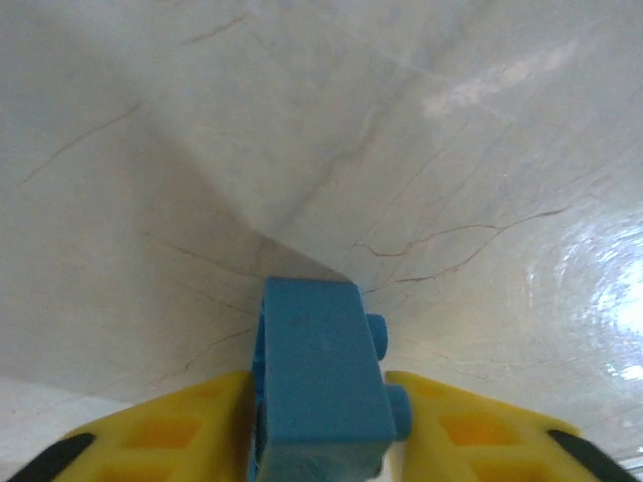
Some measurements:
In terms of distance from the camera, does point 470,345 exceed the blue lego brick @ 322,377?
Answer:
Yes
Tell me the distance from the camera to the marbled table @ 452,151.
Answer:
6.3 centimetres
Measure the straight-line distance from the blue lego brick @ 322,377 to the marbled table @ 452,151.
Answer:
4.2 centimetres
